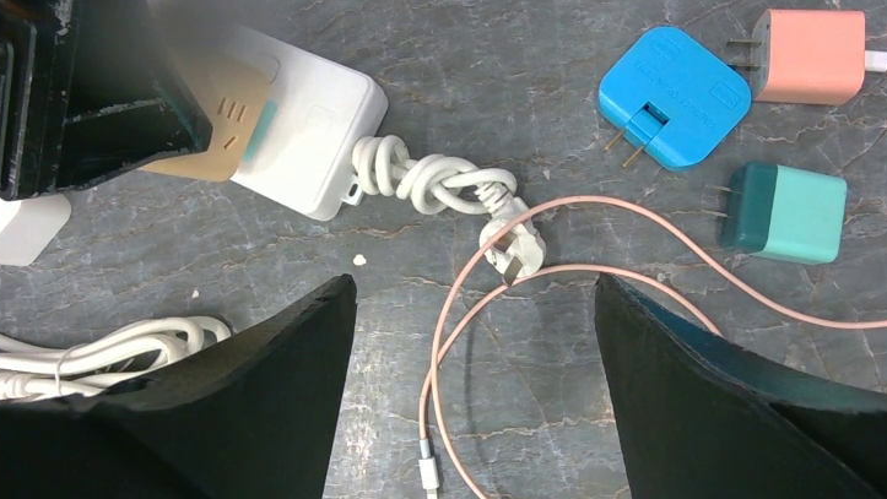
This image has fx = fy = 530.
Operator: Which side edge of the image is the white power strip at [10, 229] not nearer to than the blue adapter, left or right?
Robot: right
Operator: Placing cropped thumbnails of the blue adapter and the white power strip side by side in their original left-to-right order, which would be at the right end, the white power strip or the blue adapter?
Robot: the blue adapter
